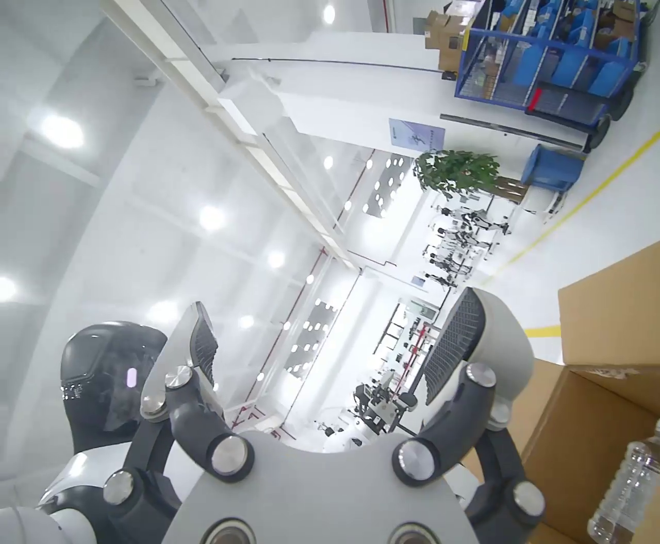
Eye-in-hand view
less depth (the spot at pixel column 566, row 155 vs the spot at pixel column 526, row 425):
the spot at pixel column 526, row 425
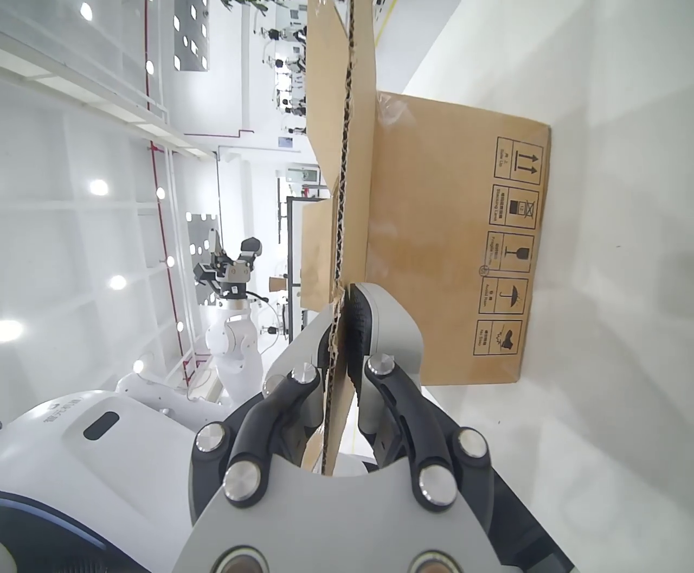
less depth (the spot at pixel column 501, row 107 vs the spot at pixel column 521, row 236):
the spot at pixel column 521, row 236
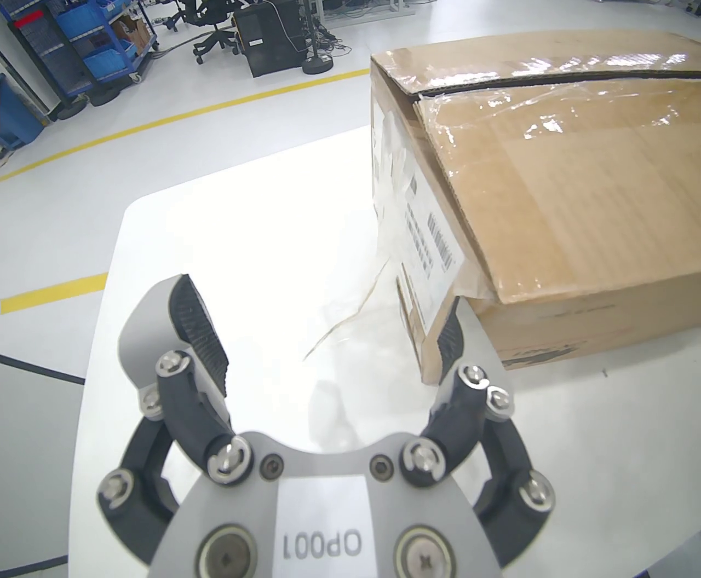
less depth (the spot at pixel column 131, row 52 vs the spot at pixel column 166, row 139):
the spot at pixel column 166, row 139
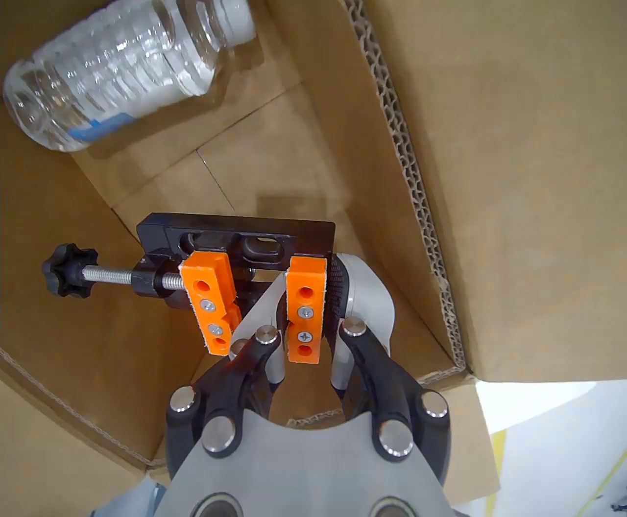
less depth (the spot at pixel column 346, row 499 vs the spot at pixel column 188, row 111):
the spot at pixel column 346, row 499
